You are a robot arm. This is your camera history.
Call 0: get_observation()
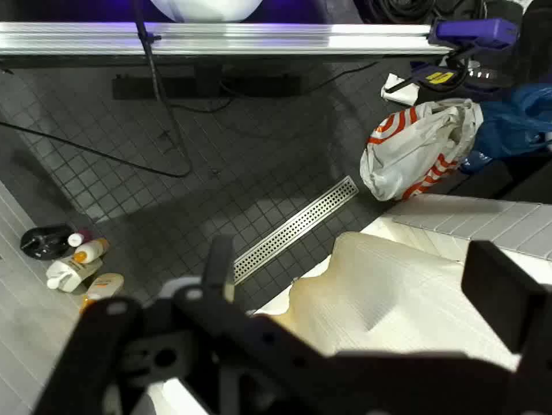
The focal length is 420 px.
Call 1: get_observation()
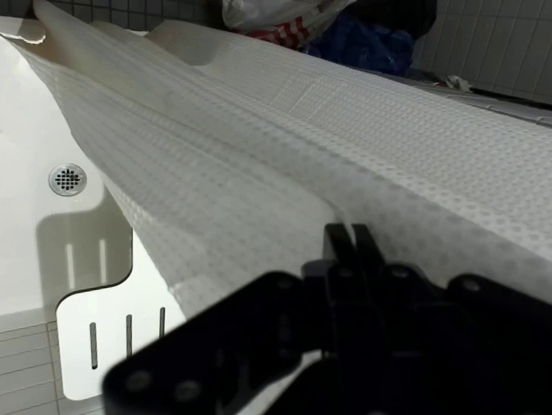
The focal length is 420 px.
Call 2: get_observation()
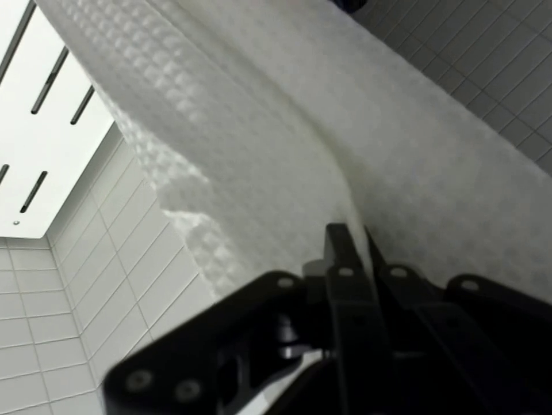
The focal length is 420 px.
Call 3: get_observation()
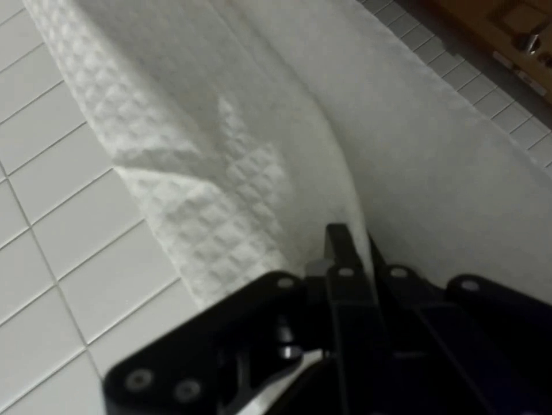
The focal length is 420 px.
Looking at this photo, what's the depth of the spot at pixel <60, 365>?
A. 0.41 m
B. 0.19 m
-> A
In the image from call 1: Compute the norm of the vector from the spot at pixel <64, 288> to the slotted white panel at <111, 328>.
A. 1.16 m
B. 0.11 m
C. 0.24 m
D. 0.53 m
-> D
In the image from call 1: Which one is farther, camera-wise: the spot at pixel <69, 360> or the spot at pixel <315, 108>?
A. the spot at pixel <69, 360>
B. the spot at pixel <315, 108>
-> A
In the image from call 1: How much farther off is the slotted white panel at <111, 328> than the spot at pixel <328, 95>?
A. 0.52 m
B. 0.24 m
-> A
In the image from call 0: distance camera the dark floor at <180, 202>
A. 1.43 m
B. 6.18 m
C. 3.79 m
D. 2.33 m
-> A
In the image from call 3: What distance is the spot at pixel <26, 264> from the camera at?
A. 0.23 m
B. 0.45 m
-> B
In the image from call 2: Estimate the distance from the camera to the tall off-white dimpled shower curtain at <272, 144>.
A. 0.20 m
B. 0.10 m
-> A
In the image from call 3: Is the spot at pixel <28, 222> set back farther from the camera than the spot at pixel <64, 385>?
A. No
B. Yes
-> B
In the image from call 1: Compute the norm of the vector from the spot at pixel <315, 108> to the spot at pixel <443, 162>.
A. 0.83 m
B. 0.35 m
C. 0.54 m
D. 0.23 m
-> D
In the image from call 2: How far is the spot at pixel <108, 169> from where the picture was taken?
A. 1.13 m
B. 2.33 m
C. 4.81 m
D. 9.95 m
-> A
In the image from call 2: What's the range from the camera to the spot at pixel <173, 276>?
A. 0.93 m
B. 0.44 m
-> A
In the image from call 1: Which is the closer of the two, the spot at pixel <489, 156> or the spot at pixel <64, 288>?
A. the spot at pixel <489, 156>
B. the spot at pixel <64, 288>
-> A
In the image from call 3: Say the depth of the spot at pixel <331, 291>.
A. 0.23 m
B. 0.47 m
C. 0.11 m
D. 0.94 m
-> C
